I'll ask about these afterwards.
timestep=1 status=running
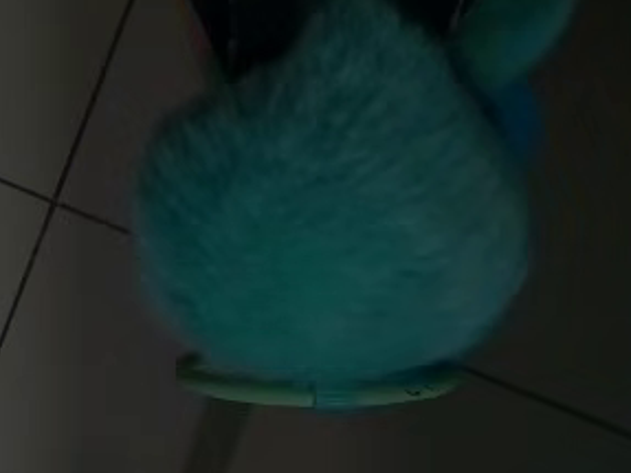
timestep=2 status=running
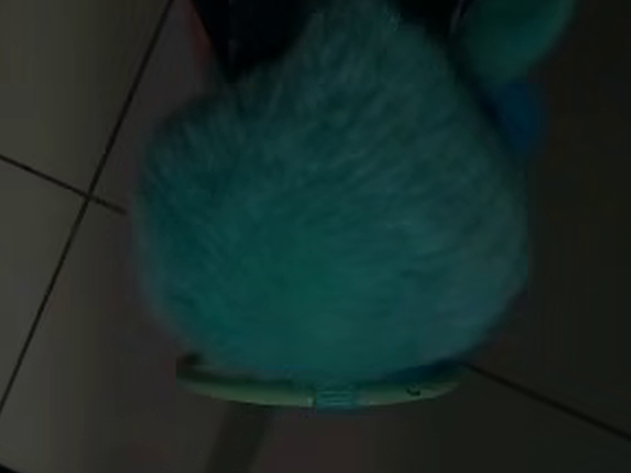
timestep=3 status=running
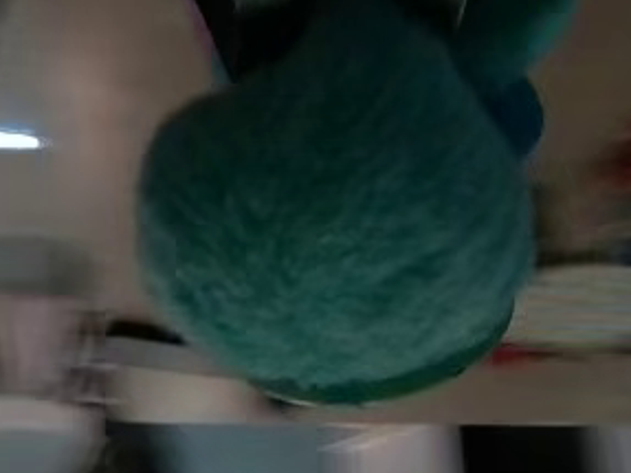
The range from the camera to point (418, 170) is 8.1 cm.
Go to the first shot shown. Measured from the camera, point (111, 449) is 73.3 cm away.
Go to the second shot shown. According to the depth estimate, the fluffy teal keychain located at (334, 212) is 8.8 cm from the camera.
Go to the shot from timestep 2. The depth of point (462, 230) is 9.5 cm.
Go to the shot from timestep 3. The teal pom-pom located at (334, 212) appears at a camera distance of 8.1 cm.
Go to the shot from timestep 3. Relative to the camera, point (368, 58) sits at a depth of 8.2 cm.
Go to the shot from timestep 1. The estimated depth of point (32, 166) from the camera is 68.7 cm.
